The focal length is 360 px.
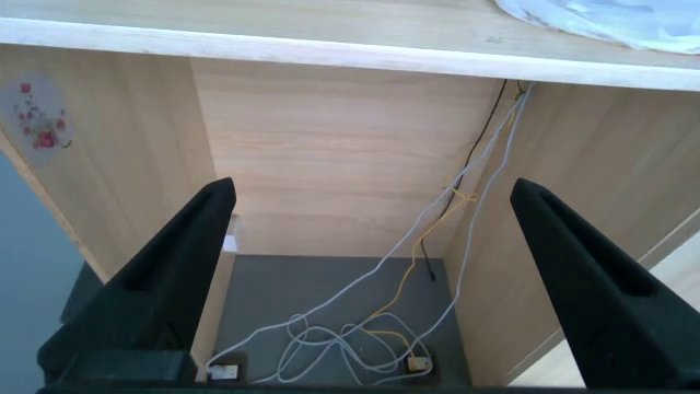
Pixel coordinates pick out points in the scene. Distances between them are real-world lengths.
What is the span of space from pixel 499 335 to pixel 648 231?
0.471 meters

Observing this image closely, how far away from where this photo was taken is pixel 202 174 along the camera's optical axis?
83.6 centimetres

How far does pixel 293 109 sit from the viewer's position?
0.812 meters

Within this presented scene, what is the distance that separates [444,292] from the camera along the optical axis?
1.158 metres

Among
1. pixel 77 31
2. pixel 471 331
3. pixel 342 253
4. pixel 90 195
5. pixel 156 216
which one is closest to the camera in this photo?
pixel 77 31

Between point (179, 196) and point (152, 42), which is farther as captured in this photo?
point (179, 196)

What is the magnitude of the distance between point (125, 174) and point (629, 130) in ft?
2.438

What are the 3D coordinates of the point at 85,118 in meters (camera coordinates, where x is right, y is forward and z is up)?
(-0.323, 0.438, 0.109)

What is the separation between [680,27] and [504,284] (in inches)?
25.50

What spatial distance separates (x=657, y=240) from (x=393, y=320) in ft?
2.402

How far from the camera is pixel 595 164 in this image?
0.581 m

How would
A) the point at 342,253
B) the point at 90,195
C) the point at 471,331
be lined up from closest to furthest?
1. the point at 90,195
2. the point at 471,331
3. the point at 342,253

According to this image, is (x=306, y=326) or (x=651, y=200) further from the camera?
(x=306, y=326)

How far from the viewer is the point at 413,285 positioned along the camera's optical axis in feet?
3.818

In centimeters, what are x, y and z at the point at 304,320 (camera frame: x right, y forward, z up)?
(-12.9, 106.5, -33.6)

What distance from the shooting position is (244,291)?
1.099 metres

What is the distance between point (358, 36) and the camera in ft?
0.884

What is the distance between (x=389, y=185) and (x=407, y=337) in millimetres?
454

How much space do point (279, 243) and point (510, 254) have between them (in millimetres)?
682

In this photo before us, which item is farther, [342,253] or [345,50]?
[342,253]

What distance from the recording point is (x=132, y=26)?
251mm

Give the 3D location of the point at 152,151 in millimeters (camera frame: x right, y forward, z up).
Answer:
(-330, 602, 93)

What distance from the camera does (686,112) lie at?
0.446 m
